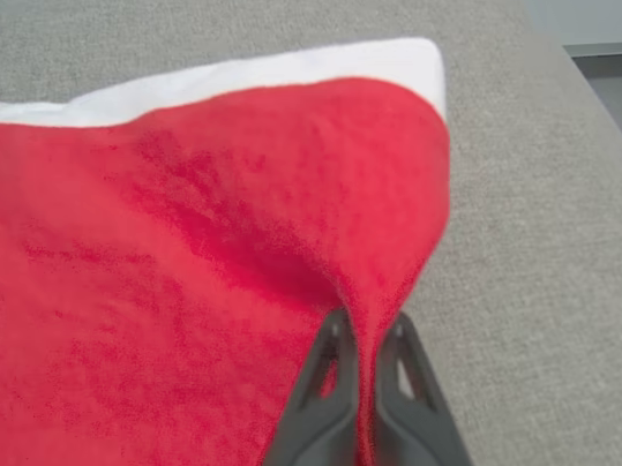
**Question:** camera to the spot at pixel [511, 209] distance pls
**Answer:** It's 21.8 centimeters away.

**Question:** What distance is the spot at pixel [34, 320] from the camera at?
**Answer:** Looks like 15.3 centimeters.

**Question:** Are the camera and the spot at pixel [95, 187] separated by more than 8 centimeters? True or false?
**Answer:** True.

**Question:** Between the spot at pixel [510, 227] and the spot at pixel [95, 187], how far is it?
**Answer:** My estimate is 14.4 centimeters.

